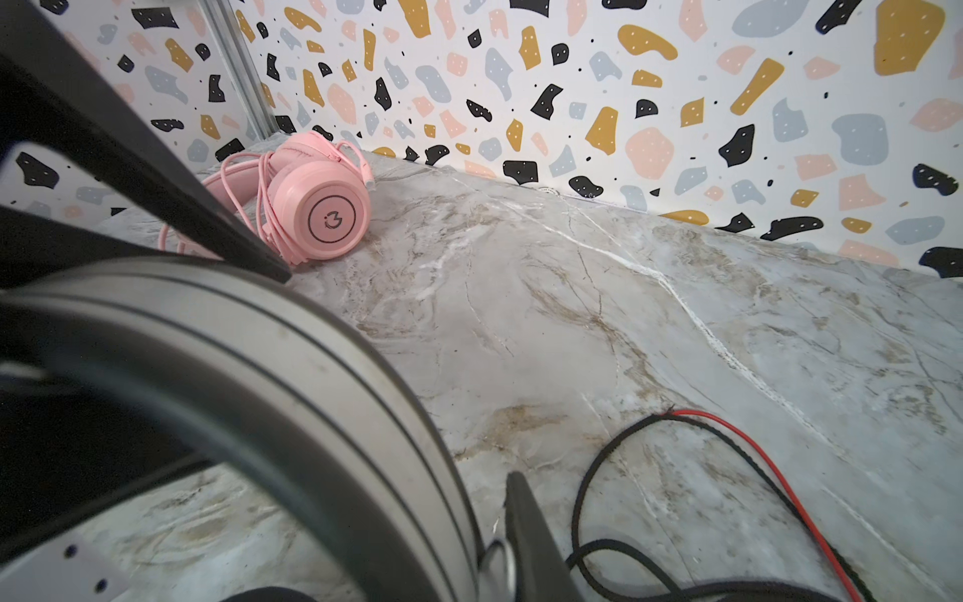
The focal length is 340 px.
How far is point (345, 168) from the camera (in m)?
0.350
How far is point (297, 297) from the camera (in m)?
0.068
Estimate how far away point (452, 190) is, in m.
0.490
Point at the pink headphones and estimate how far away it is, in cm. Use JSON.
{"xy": [306, 182], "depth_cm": 32.3}
